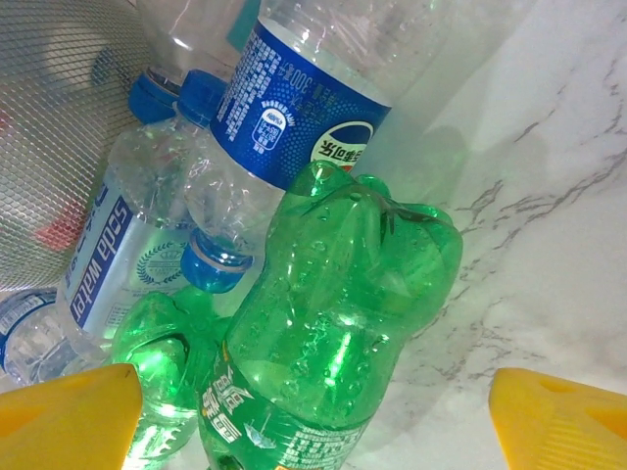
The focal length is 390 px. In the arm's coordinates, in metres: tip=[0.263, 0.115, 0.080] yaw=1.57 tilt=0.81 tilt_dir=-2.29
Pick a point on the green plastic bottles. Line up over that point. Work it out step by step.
Green plastic bottles: at (333, 313)
Going straight down, the gripper lands at: (363, 368)
Gap right in the picture ≈ -0.005 m
Gap up in the picture ≈ 0.015 m
Picture right, in the arm's axes = (cos(yaw), sin(yaw)) = (cos(1.57), sin(1.57)) = (0.001, 1.000)
Picture up, in the arm's axes = (-sin(yaw), cos(yaw)) = (-1.000, 0.001)
Move = gap right × picture right + gap up × picture up = -0.005 × (0.001, 1.000) + 0.015 × (-1.000, 0.001) = (-0.015, -0.005) m
Target = tip + move = (0.263, 0.115) + (-0.015, -0.005) = (0.248, 0.110) m
Distance to move = √((-0.015)² + (-0.005)²) = 0.016 m
Lined up before moving (within 0.02 m)? 0.016 < 0.02, so yes
